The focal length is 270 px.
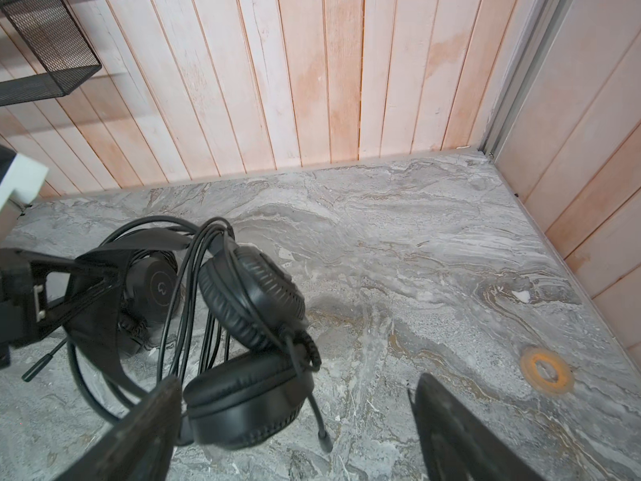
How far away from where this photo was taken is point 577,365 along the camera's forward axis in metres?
0.36

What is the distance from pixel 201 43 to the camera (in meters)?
0.46

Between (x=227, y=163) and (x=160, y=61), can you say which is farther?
(x=227, y=163)

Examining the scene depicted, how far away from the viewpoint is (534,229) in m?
0.48

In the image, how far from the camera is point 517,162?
1.890 feet

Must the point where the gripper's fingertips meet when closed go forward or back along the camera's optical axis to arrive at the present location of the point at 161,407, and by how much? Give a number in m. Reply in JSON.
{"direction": "back", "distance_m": 0.023}

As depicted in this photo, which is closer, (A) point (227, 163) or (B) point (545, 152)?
(B) point (545, 152)

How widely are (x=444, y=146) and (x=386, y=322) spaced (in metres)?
0.44

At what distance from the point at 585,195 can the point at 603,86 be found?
0.463 feet

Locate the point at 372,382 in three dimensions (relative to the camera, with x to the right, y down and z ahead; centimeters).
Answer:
(6.4, 17.0, 35.6)

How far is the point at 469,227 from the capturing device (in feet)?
1.60

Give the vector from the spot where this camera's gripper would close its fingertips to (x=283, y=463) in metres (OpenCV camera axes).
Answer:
(-0.033, 0.192, 0.217)

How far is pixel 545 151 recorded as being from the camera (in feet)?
1.68

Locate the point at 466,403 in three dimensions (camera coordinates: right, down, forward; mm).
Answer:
(170, 180, 339)

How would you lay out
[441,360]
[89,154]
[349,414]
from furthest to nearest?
[89,154], [441,360], [349,414]

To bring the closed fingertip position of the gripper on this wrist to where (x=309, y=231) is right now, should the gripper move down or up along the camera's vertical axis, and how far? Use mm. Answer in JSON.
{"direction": "up", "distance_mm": 66}

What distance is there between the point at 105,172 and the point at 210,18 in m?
0.46

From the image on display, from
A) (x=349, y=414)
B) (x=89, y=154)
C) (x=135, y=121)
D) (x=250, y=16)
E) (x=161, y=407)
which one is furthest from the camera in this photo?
(x=89, y=154)

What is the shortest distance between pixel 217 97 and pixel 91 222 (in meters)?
0.40

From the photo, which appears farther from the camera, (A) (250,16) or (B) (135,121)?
(B) (135,121)

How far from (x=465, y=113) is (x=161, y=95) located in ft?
2.08

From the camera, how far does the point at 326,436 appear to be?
0.31 metres

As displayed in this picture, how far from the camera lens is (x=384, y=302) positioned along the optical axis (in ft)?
1.37

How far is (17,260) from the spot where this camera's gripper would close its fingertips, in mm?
234

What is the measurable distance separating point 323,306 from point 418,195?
0.935 ft

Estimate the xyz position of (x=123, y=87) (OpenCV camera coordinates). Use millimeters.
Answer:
(-399, -290, 504)

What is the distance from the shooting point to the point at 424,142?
0.63 meters
